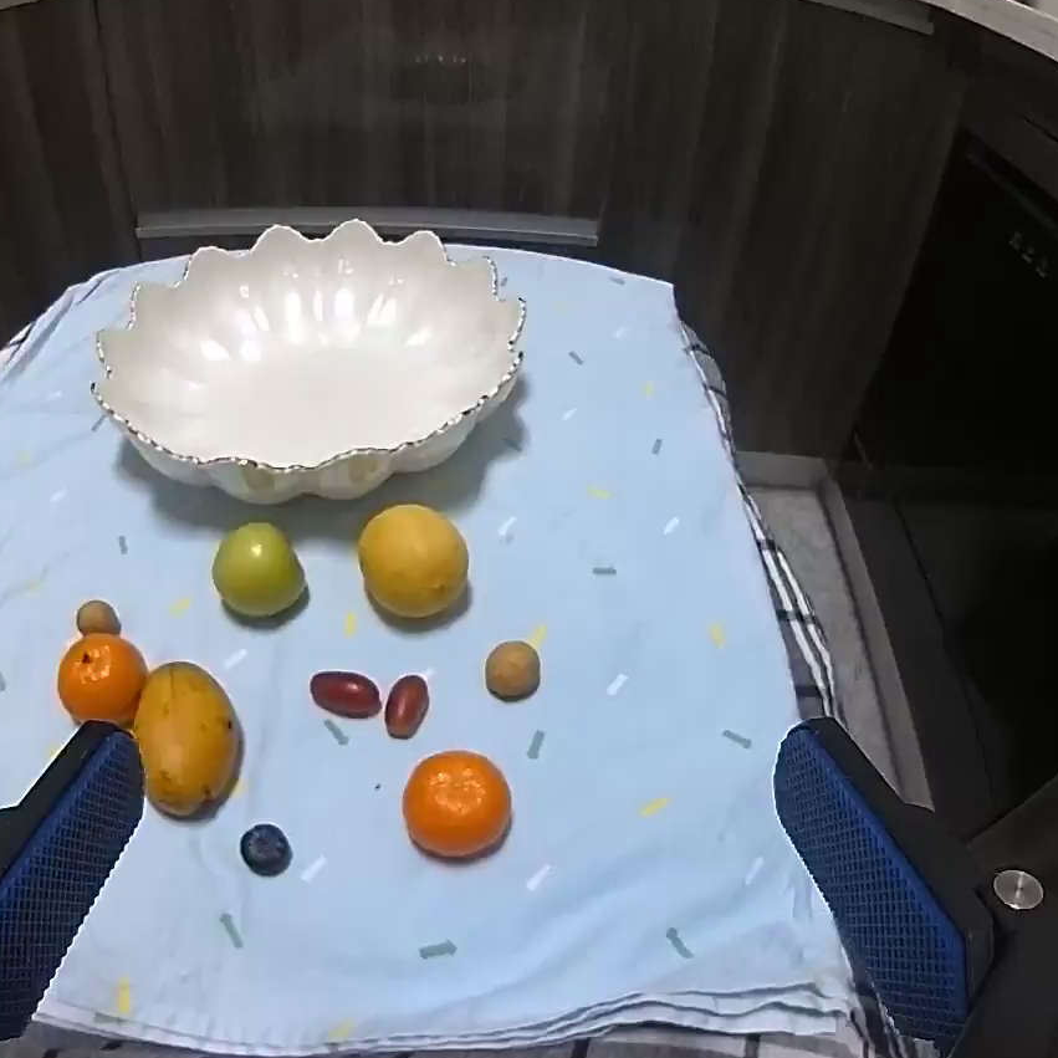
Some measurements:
To move the green apple toward the middle of the image, do I slide it left or right?
A. left
B. right
-> B
After spinning the image a full circle, would the green apple lie right or left of centre?
A. right
B. left
-> B
